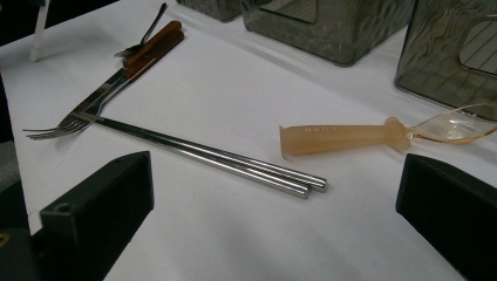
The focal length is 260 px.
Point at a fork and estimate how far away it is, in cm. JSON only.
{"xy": [170, 36], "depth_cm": 31.0}
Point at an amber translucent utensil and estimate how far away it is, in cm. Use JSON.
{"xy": [467, 123], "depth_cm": 16.3}
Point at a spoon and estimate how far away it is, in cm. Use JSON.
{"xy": [130, 50], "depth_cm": 29.6}
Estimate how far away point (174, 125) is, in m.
0.215
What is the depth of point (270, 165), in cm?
16.9
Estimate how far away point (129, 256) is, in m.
0.146
